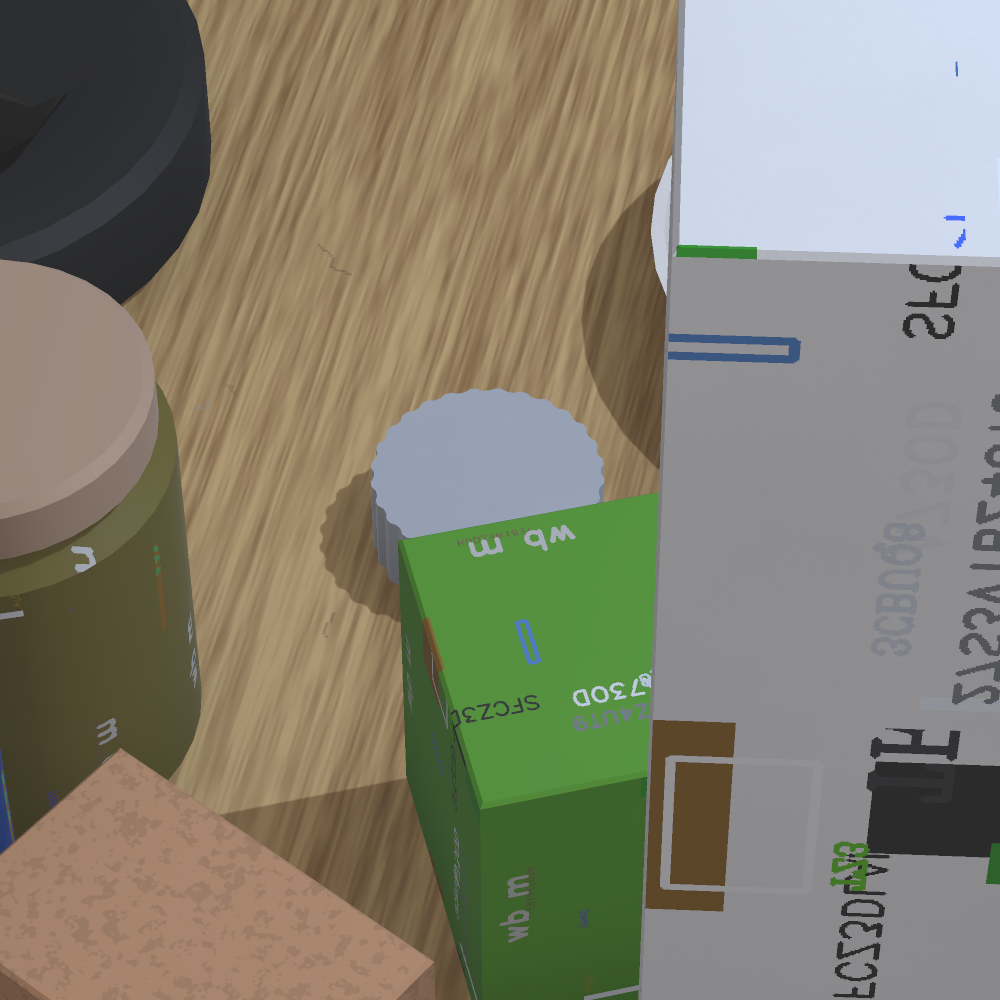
From where the camera sits, does the spot at pixel (x=530, y=664) lie nearer than the spot at pixel (x=25, y=174)?
Answer:
yes
Is the spot at pixel (x=559, y=487) less than 200 centimeters from the camera?
Answer:
yes
70 centimeters: is the spot at pixel (x=787, y=652) farther than that from the camera?
Answer:
no
When you look at this picture and think about how far things are from the camera, which would you say is nearer, the spot at pixel (x=10, y=785) or the spot at pixel (x=495, y=237)? Tell me briefly.
Answer:
Going with the spot at pixel (x=10, y=785).
What's the depth of the spot at pixel (x=227, y=817) in this frame? Tell me briefly.
Answer:
78 centimeters or so.
